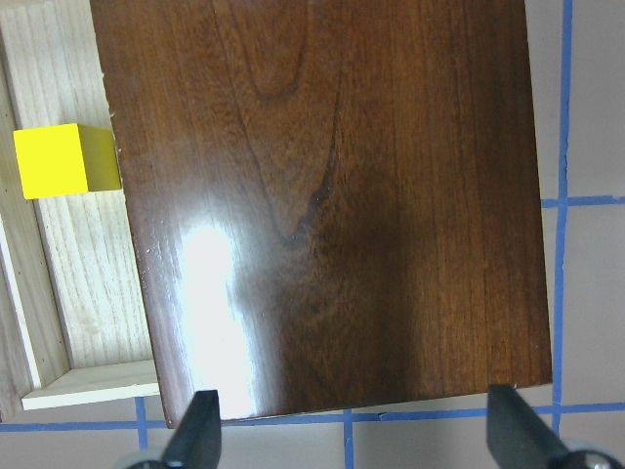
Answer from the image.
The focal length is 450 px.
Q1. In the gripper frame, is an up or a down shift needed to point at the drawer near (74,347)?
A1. down

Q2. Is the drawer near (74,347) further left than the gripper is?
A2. yep

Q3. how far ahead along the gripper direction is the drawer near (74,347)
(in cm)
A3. about 29.0 cm

